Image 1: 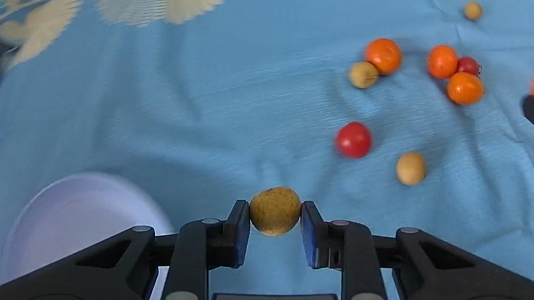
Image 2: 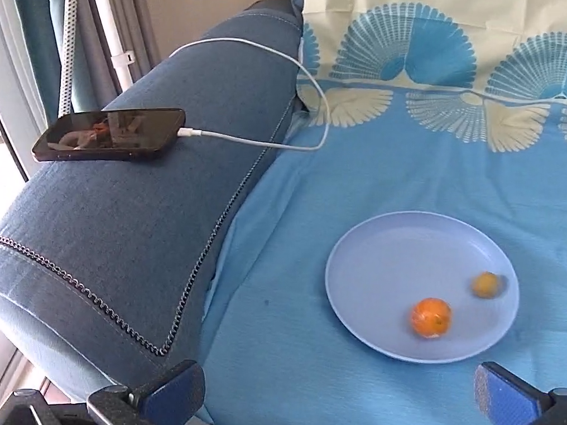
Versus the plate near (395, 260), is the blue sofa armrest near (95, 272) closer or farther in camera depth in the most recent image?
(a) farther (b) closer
(b)
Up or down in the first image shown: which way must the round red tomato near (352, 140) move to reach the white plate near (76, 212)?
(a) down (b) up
(a)
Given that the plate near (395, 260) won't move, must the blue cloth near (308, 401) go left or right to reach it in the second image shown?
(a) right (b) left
(a)
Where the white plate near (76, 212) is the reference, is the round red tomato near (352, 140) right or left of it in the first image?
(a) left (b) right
(b)
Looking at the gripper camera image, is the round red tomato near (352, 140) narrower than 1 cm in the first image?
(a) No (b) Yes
(a)
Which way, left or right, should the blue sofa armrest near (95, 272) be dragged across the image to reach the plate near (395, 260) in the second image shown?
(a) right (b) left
(a)
